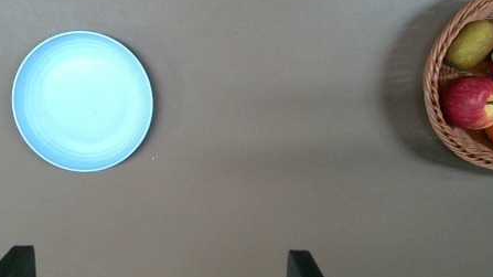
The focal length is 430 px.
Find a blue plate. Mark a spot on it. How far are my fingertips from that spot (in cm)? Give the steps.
Where the fingertips would meet: at (162, 274), depth ≈ 16.4 cm
Blue plate: at (82, 102), depth ≈ 61.7 cm
Forward = object depth - fingertip depth = 61.7 - 16.4 = 45.3 cm
Right of the fingertips ≈ -14.4 cm
Down from the fingertips ≈ -7.8 cm
Total distance = √(forward² + right² + down²) = √(45.3² + (-14.4)² + (-7.8)²) = 48.2 cm
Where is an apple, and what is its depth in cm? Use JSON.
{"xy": [473, 102], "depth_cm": 54.2}
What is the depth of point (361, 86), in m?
0.619
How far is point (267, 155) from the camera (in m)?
0.634
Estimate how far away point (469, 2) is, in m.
0.543
